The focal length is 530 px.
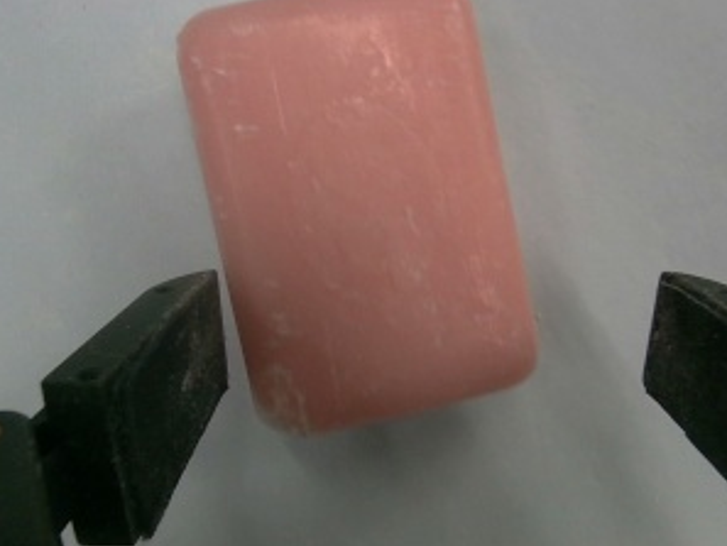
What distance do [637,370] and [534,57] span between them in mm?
74

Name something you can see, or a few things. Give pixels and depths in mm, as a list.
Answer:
- soap (358, 199): 88 mm

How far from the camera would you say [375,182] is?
0.088 m

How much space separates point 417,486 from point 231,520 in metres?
0.042

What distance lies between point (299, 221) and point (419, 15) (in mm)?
39

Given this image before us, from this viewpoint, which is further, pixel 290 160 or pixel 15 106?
pixel 15 106

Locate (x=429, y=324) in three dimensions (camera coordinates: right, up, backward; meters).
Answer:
(0.011, -0.009, -0.090)

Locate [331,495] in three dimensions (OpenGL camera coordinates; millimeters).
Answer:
(-7, -49, -118)

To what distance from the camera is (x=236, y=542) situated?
0.119 metres

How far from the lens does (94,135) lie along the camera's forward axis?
4.55 inches

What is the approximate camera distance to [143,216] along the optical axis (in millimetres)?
116

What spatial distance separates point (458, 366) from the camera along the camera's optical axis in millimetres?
90

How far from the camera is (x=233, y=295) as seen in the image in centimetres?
8.7

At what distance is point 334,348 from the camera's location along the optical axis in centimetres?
8.9

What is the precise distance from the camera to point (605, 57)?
115mm

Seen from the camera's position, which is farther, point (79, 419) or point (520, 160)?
point (520, 160)
